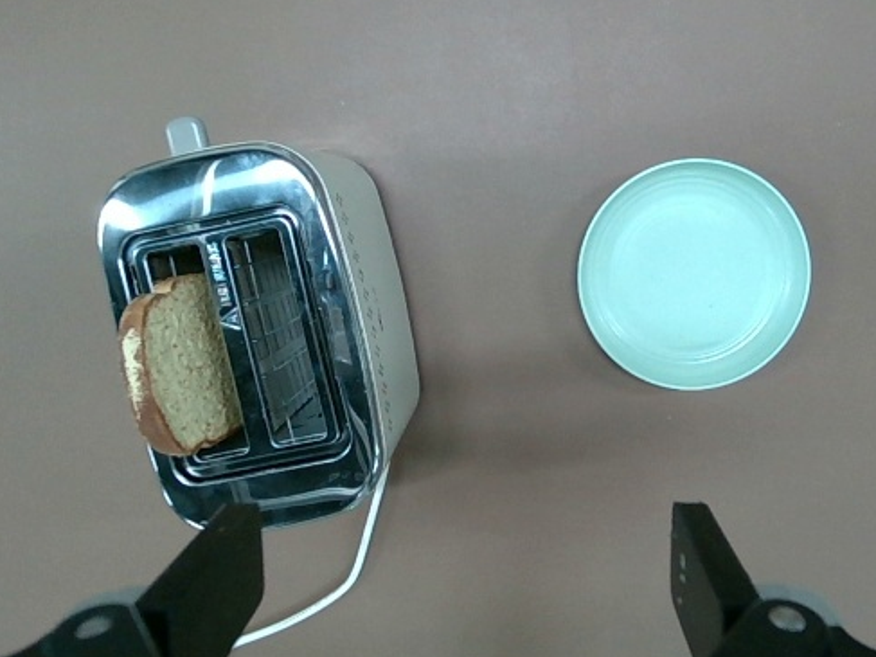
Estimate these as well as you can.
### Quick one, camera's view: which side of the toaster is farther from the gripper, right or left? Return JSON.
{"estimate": "left"}

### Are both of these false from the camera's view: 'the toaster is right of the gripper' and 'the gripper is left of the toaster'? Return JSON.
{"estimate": "yes"}

